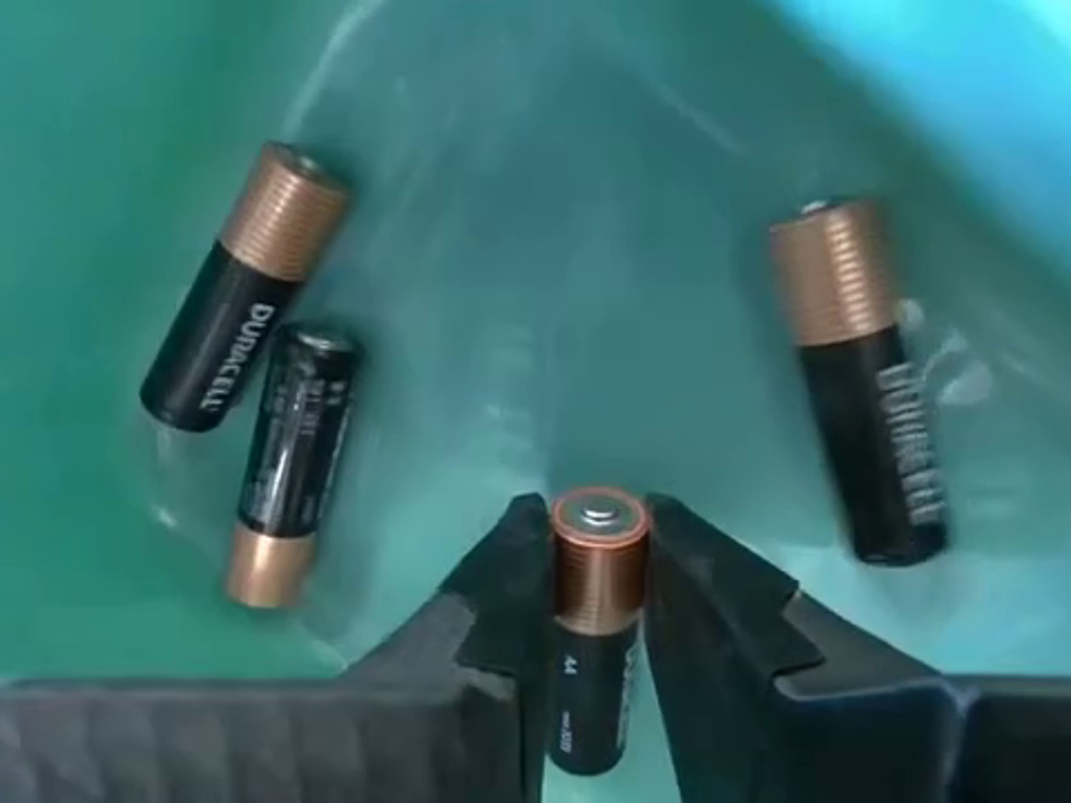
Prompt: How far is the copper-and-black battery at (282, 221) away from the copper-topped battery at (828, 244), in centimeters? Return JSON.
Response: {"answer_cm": 7}

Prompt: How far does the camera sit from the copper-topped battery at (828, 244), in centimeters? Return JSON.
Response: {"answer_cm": 9}

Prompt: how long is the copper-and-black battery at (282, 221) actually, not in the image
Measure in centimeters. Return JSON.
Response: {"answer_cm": 5}

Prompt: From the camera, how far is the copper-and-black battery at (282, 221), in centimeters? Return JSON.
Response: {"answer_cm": 10}

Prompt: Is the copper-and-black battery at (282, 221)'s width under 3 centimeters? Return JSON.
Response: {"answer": true}

